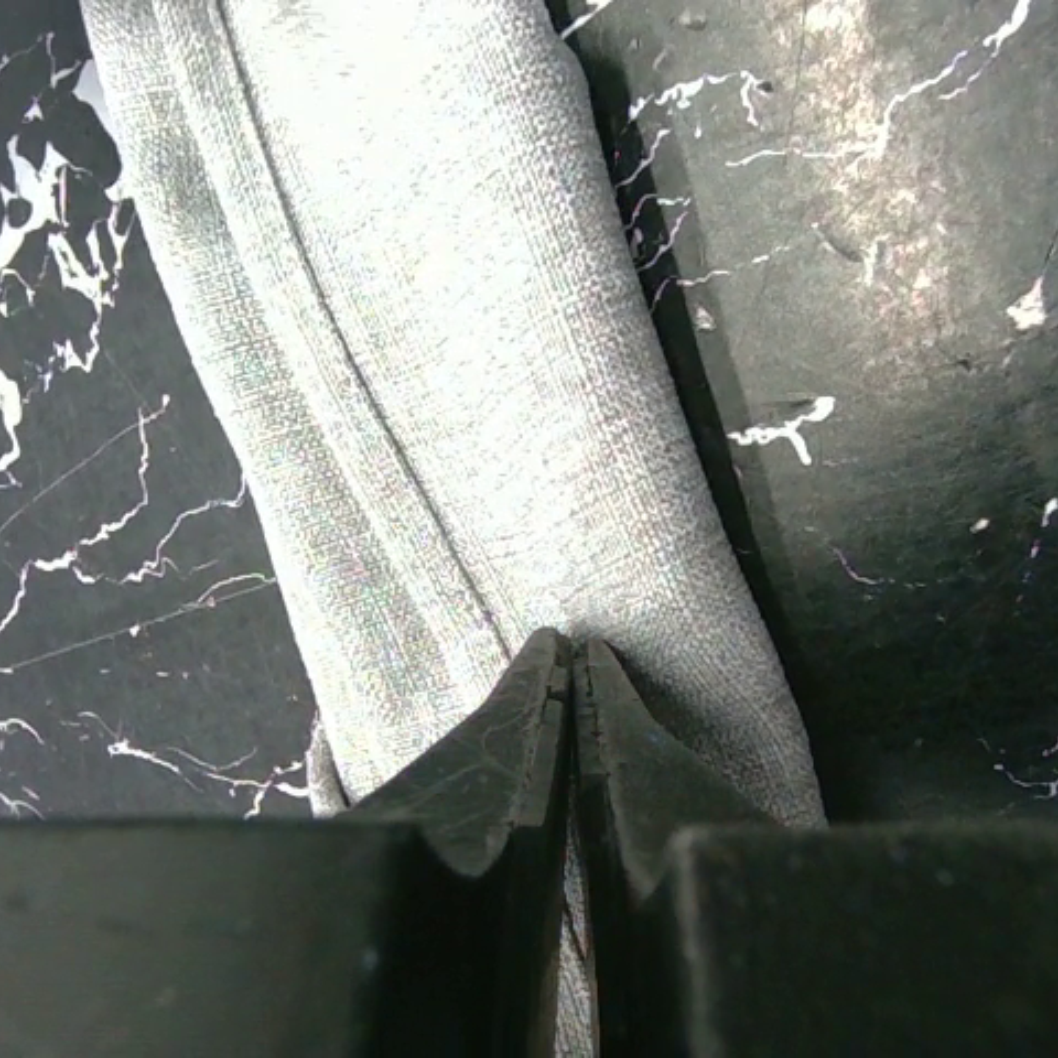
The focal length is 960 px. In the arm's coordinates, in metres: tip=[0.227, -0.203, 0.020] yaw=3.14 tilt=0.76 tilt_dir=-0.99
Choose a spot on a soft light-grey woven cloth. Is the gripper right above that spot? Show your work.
Soft light-grey woven cloth: pixel (366, 181)
Where the gripper would land: (602, 630)
Gap right in the picture: about -0.035 m
Gap up in the picture: about 0.071 m
Picture right, in the arm's axes = (cos(yaw), sin(yaw)) = (cos(3.14), sin(3.14)) = (-1.000, 0.002)
Picture up, in the arm's axes = (-sin(yaw), cos(yaw)) = (-0.002, -1.000)
Move = gap right * picture right + gap up * picture up = -0.035 * (-1.000, 0.002) + 0.071 * (-0.002, -1.000) = (0.035, -0.071) m
New position = tip + move = (0.227, -0.203) + (0.035, -0.071) = (0.262, -0.274) m
Distance to move = sqrt(0.035^2 + (-0.071)^2) = 0.079 m
Lined up (within 0.02 m)? 0.079 >= 0.02, so no
